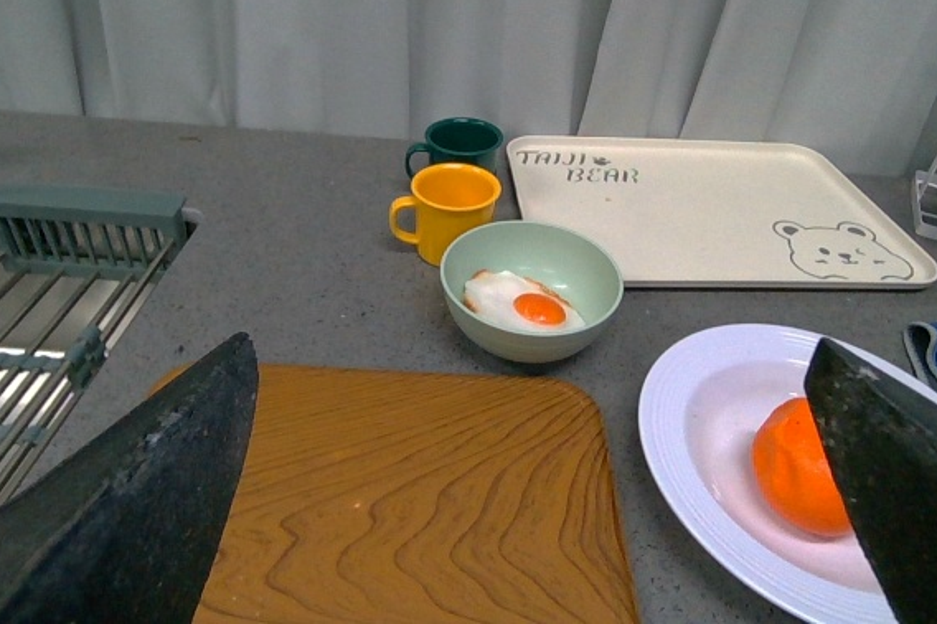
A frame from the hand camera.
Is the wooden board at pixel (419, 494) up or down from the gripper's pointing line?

down

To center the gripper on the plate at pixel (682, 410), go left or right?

right

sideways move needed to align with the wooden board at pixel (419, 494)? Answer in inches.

left by 1.4 inches

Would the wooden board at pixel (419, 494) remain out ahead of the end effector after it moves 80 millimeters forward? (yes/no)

yes

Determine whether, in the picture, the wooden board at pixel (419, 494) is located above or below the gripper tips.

below

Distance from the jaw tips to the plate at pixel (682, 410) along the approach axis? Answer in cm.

22.7 centimeters

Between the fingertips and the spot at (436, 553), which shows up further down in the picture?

the spot at (436, 553)

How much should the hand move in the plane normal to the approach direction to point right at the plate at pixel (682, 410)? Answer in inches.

right by 5.0 inches / down by 9.3 inches

